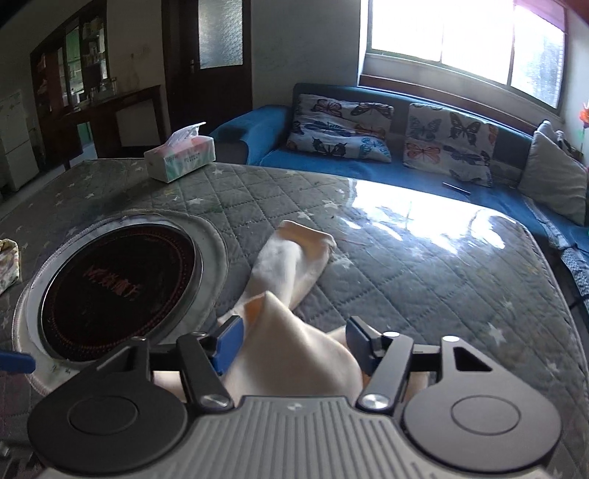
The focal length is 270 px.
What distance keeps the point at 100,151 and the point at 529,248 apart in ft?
11.430

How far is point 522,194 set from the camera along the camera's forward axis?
4.200ft

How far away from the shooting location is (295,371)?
16.3 cm

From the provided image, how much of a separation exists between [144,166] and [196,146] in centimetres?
17.0

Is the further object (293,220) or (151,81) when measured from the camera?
(151,81)

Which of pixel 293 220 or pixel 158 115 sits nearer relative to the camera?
pixel 293 220

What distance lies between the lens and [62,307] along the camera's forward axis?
0.236 metres

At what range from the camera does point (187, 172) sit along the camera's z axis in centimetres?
47.4

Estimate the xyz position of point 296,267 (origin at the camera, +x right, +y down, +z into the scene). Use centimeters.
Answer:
(0.2, 1.3, 27.5)

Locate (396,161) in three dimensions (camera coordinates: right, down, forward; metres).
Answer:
(0.585, -0.539, 1.437)

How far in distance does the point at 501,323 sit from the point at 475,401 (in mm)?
261

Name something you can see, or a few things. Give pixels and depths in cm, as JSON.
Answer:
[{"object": "sleeve", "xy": [294, 254], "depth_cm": 28.7}]

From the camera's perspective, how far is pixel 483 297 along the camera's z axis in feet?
0.851

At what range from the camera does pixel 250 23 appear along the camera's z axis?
4.616ft

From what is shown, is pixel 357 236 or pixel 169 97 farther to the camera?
pixel 169 97

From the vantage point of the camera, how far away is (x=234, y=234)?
339 millimetres

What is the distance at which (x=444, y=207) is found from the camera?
0.408 m

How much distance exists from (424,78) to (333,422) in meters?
2.531
